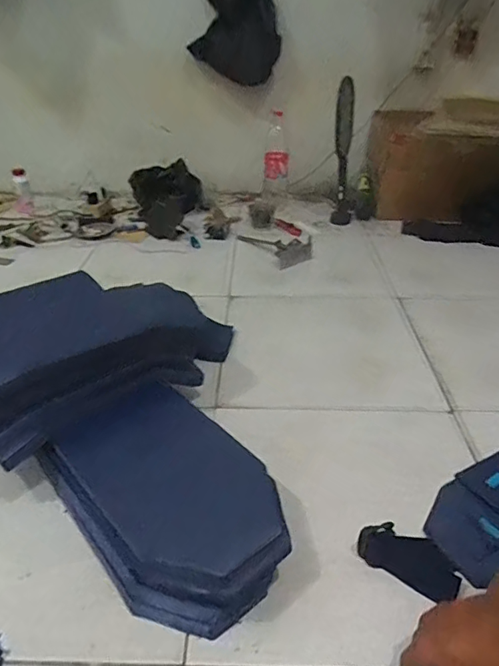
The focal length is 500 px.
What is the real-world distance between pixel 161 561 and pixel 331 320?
0.677 meters

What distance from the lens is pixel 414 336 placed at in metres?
1.052

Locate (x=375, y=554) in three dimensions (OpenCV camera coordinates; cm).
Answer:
(15.3, 26.9, 60.4)

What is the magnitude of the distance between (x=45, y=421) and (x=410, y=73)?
1620 mm

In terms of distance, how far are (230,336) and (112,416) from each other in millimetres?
413

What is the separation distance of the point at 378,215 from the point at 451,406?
111.4 cm

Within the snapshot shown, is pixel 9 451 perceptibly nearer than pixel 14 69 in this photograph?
Yes

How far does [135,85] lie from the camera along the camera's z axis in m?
1.671

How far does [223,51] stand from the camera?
5.236 feet

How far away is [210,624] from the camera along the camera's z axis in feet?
1.757

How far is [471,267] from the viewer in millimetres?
1343

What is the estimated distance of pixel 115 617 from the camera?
1.817 feet

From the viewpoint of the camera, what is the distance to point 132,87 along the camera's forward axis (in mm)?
1661

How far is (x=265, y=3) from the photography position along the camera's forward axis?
4.664 feet

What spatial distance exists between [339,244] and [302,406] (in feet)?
2.256

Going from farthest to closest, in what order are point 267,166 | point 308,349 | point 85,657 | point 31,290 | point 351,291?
point 267,166
point 351,291
point 308,349
point 31,290
point 85,657

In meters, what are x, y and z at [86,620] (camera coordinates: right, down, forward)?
(-0.180, 0.318, 0.550)

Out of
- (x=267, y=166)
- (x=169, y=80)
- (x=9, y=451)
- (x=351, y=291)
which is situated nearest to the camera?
(x=9, y=451)

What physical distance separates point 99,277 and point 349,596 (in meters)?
0.974

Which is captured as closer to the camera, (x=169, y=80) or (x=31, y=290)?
(x=31, y=290)

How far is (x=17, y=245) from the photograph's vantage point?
1407 mm

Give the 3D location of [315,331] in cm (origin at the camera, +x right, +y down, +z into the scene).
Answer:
(13.8, -0.4, 104.9)
